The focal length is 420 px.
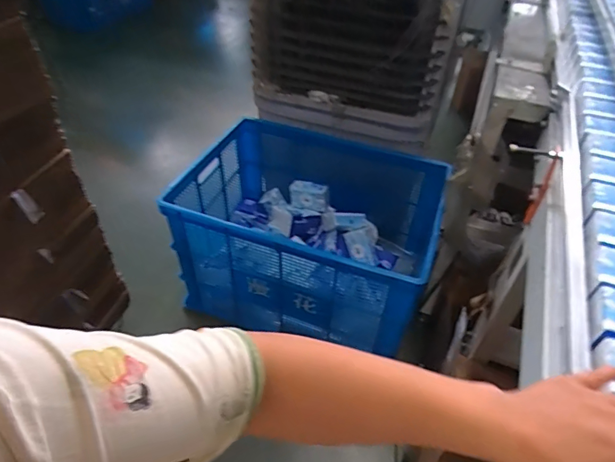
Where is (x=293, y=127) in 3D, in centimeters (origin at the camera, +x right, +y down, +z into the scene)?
(-4.8, -36.6, 149.7)

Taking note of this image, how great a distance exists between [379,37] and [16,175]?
3.680 feet

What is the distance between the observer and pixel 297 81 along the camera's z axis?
1.396 meters

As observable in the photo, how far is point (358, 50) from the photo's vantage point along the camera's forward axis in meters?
1.444

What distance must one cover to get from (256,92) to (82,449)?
4.584 ft

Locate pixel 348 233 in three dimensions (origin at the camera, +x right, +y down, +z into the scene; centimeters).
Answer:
(14.8, 0.9, 152.3)

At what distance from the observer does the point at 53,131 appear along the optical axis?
750 mm

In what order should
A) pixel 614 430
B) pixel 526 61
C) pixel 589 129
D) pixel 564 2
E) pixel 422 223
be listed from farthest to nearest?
pixel 422 223, pixel 564 2, pixel 526 61, pixel 589 129, pixel 614 430

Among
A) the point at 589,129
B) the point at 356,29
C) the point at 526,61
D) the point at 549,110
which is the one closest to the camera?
the point at 589,129

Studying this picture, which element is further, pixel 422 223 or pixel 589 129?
pixel 422 223

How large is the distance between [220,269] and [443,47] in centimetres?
95.6

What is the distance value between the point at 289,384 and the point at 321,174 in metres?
1.367

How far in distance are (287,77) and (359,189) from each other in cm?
49.9

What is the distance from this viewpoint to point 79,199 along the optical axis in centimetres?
96.0

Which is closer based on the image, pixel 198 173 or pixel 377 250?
pixel 198 173

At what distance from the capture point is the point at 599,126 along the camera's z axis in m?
0.664

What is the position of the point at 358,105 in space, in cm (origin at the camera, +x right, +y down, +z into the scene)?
(16.9, -42.0, 141.3)

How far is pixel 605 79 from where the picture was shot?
759 millimetres

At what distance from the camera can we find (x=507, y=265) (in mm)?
816

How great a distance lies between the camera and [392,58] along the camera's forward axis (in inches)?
50.02

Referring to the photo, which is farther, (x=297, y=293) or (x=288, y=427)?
(x=297, y=293)

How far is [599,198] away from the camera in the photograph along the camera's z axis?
1.749 feet

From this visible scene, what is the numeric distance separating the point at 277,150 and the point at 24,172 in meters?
0.886
